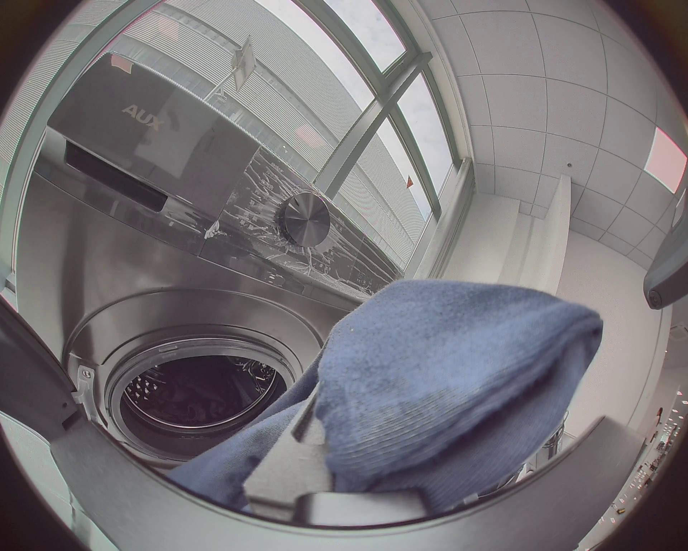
distance camera to pixel (489,244) (m): 2.02
d(pixel (462,224), pixel (462,243)) (m): 0.26
sensor-to-pixel (462,231) distance (m): 2.26
viewer distance to pixel (199,258) (m): 0.14
true distance pixel (486,220) to pixel (489,244) (m): 0.38
depth of pixel (181,208) (m): 0.12
